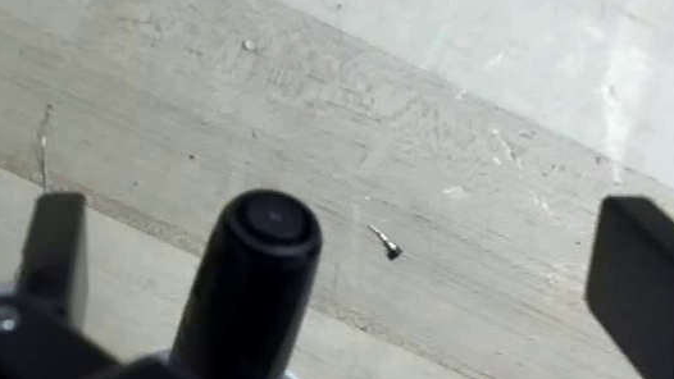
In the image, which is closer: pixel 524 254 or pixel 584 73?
pixel 524 254

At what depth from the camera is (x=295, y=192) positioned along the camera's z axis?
1.012ft

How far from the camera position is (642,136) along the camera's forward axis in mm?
360

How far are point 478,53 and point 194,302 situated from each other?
7.71 inches

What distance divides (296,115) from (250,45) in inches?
1.11

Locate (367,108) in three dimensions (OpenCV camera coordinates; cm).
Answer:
(0.9, -2.8, 32.3)

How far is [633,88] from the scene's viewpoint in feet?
1.191

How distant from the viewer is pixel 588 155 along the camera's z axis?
13.80 inches

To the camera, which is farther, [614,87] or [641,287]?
[614,87]

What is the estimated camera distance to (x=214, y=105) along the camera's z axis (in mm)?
304

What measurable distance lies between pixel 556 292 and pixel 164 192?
0.136 metres

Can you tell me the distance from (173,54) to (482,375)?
0.472 ft

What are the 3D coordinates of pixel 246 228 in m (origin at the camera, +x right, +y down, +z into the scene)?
(-0.016, 0.007, 0.162)

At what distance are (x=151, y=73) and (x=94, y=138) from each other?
0.096ft

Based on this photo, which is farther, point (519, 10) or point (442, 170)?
point (519, 10)

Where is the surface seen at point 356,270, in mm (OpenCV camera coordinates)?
(5, 26, 311)

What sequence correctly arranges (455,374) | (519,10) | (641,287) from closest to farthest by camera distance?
(641,287), (455,374), (519,10)

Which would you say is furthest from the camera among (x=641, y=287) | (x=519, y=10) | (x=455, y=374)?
(x=519, y=10)

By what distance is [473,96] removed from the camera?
339mm

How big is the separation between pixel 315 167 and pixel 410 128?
0.122ft

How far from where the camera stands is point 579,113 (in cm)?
35.3

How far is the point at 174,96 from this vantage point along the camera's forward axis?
299 mm

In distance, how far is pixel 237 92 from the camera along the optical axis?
1.009ft
